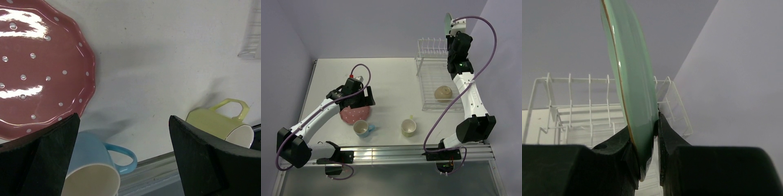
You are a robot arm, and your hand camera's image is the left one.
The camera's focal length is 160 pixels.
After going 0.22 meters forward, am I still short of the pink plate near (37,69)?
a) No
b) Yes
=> a)
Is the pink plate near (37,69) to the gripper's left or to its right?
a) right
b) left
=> b)
